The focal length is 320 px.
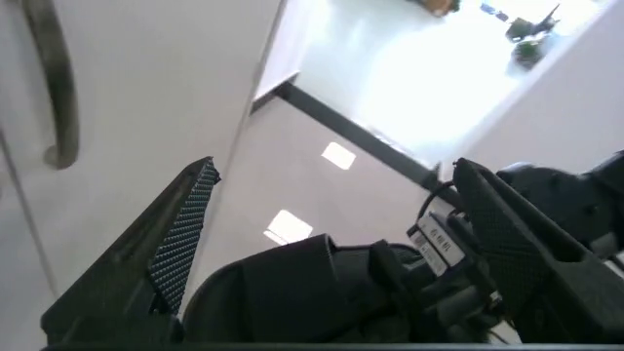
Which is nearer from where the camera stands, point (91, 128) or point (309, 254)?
point (91, 128)

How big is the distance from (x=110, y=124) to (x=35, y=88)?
0.196ft

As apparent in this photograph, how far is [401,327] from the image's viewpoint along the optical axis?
0.816 feet

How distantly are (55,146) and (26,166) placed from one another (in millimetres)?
19

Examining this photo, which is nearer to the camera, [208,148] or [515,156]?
[208,148]

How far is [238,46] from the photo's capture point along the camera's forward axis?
0.332m

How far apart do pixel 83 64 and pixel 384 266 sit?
0.262m

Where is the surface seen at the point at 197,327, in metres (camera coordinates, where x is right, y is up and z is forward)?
(-0.088, -0.115, 0.247)

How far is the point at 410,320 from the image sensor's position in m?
0.249

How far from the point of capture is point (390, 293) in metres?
0.269

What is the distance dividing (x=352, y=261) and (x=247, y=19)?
264 millimetres

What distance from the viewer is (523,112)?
1145 mm

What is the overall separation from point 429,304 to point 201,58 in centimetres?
28.1

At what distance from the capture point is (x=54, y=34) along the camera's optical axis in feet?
0.515

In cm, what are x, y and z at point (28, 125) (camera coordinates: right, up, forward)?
(-15.6, 3.0, 17.6)

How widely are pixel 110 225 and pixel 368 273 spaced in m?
0.238

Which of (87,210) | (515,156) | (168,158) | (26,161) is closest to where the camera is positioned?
(26,161)

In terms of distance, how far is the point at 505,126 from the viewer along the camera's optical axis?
1.190 metres

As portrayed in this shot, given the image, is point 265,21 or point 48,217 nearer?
point 48,217

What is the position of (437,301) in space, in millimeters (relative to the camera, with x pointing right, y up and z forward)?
(95, -92, 238)

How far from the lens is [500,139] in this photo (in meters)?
1.214

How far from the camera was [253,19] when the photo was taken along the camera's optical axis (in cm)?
33.4

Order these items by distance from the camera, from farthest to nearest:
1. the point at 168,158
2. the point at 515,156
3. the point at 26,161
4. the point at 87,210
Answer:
the point at 515,156 → the point at 168,158 → the point at 87,210 → the point at 26,161
